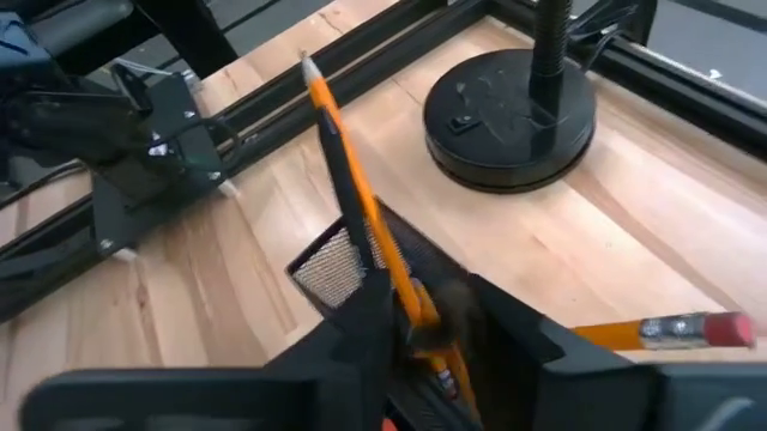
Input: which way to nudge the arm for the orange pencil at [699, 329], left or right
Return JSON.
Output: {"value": "right"}
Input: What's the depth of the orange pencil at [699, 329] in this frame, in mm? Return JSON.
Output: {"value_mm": 81}
